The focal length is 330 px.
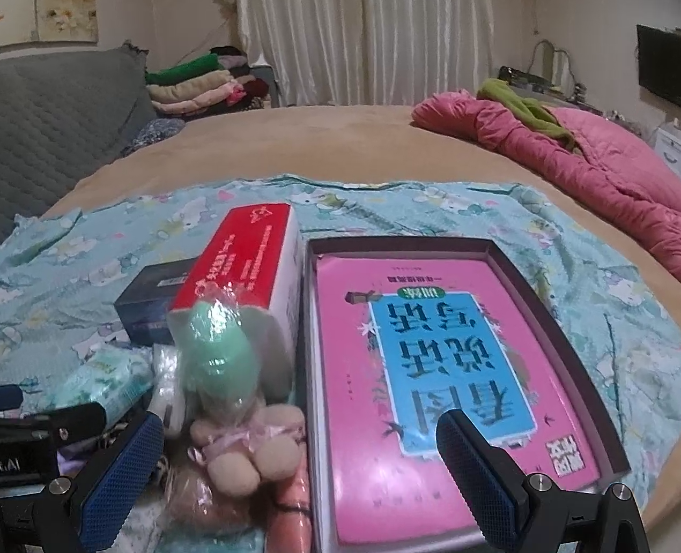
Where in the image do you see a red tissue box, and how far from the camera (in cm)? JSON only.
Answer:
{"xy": [244, 267], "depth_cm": 22.3}

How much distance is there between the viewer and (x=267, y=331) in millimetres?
196

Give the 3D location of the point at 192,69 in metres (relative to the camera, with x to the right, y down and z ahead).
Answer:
(-0.783, -1.216, 1.485)

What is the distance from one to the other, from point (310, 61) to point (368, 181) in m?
2.355

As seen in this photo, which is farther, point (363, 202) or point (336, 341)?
point (363, 202)

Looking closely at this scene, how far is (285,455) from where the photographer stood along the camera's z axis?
144 millimetres

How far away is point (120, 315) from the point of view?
0.772 feet

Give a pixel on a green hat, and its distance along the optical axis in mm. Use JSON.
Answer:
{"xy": [217, 348], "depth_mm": 159}

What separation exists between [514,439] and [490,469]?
0.538 ft

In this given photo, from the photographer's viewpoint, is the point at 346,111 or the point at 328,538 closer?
the point at 328,538

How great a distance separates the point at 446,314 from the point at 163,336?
0.840ft

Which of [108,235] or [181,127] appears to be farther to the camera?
[181,127]

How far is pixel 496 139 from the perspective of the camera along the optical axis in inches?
33.43

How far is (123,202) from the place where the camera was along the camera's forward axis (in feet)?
1.900

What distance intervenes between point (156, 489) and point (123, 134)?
1492 millimetres

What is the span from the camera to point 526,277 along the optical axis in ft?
1.193

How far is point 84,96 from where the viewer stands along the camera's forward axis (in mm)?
853

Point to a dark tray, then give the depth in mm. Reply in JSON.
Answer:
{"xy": [558, 350], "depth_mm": 247}

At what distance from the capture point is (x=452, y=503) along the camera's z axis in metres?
0.159

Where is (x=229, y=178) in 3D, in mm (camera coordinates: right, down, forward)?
(-221, -207, 636)

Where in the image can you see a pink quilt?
(630,176)
